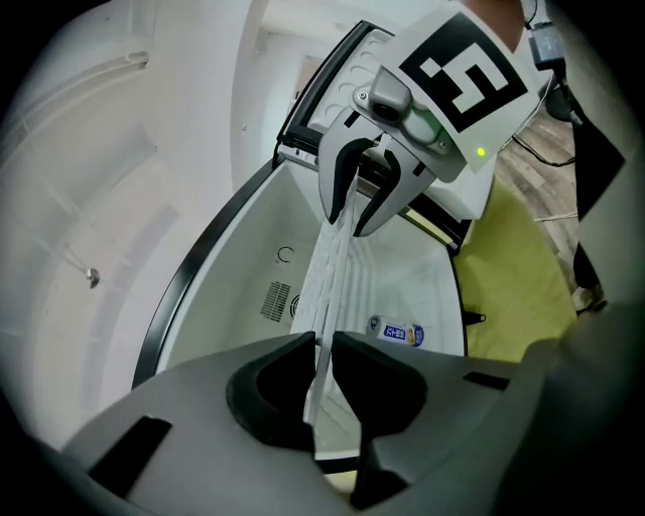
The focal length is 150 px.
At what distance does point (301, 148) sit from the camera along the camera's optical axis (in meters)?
0.223

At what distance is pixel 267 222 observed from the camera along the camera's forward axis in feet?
0.871

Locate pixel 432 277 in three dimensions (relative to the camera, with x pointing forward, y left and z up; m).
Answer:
(0.328, -0.270, -0.048)

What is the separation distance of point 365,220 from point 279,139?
0.206 meters

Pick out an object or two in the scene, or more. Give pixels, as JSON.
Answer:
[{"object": "shelf", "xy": [338, 273]}]

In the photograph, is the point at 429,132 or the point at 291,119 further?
the point at 291,119

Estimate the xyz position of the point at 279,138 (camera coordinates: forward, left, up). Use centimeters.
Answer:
(20.9, 7.3, 19.9)

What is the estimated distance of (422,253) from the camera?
0.349 m

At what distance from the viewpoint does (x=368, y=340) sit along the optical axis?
0.083 m

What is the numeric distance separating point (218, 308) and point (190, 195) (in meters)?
2.696

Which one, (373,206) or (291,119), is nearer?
(373,206)

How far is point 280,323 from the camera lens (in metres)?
0.314

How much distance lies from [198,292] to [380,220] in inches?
7.37

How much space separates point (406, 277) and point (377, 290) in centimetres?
9.5

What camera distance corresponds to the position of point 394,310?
15.91 inches

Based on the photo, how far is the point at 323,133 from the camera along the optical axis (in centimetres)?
20.8

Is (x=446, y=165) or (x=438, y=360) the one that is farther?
(x=446, y=165)

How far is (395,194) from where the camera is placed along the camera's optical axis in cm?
12.0
